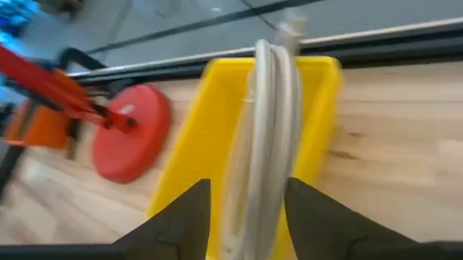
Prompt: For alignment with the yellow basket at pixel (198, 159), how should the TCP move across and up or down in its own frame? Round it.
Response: Left by 3 cm, then down by 4 cm.

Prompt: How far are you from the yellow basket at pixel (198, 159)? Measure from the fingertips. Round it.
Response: 14 cm.

